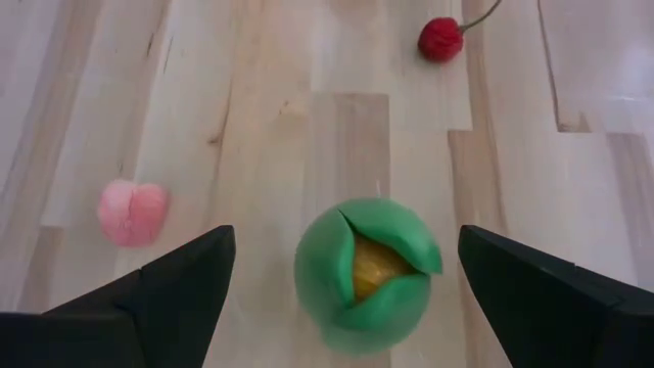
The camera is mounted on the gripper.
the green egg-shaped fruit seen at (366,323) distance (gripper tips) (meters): 0.036
